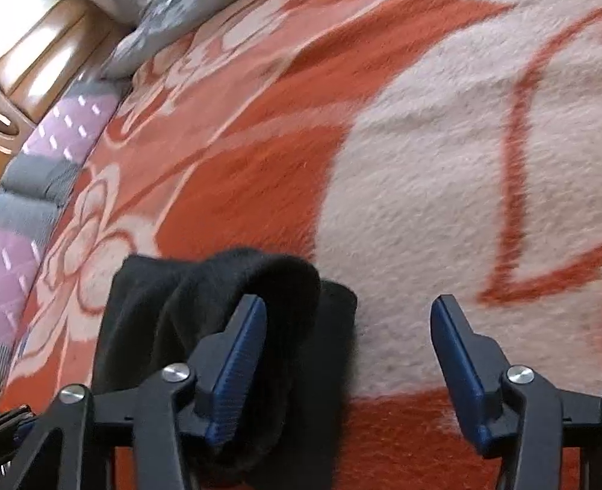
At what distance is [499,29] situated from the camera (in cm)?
25.0

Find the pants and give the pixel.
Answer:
(162, 322)

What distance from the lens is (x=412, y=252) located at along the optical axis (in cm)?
21.5

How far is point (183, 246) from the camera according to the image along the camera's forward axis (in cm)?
39.3

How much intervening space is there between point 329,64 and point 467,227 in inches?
11.18

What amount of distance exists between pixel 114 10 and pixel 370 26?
1800 millimetres

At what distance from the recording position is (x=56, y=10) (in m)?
1.218

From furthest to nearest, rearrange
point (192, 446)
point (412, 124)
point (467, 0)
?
1. point (467, 0)
2. point (412, 124)
3. point (192, 446)

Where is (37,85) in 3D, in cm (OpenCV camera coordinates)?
(-109.2, -59.3, 112.5)

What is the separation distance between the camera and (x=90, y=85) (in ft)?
3.961

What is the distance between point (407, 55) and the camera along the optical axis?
310mm

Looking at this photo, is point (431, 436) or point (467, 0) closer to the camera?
point (431, 436)

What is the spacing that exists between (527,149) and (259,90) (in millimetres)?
370

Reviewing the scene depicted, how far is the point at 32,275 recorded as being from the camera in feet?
2.747

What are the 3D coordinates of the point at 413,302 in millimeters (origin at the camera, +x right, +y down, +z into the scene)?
(62, 33, 200)

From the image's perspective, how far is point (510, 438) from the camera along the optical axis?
6.2cm

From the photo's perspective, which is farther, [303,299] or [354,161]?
[354,161]

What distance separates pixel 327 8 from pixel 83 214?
2.232 ft
